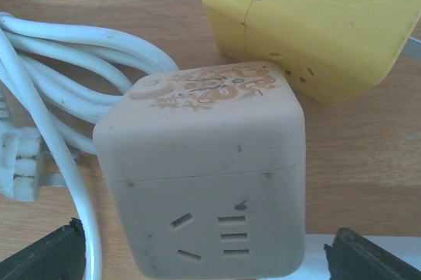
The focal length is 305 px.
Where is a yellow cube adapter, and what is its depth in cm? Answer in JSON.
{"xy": [330, 15], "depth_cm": 8.3}
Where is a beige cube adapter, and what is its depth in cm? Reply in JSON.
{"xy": [204, 178], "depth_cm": 7.8}
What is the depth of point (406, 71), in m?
0.135
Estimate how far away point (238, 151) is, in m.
0.074
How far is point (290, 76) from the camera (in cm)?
12.0
